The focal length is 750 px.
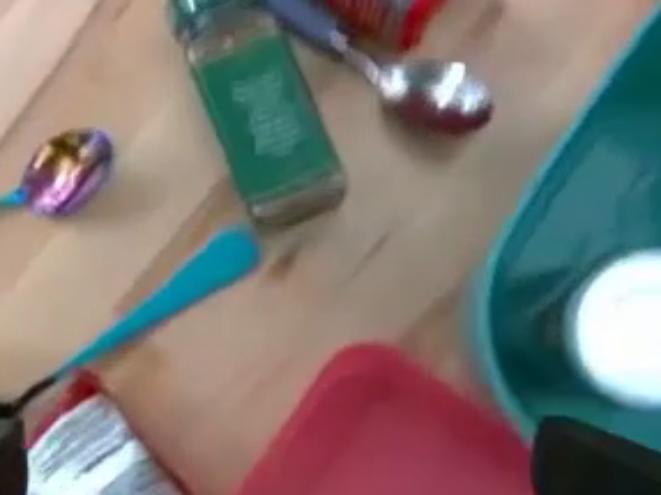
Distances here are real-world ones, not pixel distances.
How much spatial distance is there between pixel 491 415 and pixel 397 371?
45mm

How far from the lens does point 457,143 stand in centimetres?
35.4

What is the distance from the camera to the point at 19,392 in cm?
32.6

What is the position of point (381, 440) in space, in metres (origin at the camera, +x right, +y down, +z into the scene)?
(0.022, 0.086, 0.333)

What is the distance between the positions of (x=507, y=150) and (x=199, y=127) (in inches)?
5.51

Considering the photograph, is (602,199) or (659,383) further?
(602,199)

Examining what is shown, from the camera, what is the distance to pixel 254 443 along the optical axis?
1.084ft

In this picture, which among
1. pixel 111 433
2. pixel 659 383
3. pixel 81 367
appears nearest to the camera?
pixel 659 383

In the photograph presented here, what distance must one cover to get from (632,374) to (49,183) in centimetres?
24.5

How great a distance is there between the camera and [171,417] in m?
0.329

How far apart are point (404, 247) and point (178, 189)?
0.348ft

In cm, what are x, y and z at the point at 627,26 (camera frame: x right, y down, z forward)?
(13.0, -9.7, 36.7)

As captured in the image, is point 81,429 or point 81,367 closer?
point 81,429

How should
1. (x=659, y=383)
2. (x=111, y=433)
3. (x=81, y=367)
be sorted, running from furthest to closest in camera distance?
(x=81, y=367), (x=111, y=433), (x=659, y=383)

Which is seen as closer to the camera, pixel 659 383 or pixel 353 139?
pixel 659 383

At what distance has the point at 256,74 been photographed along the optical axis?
0.309 meters

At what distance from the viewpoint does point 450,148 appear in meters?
0.354

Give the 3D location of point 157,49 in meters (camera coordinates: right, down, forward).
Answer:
(-0.082, -0.093, 0.353)

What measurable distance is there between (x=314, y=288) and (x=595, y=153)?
136 millimetres

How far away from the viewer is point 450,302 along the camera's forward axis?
0.345 metres

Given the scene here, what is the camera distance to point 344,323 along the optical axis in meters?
0.340

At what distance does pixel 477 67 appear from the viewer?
360mm

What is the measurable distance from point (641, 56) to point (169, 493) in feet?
0.764
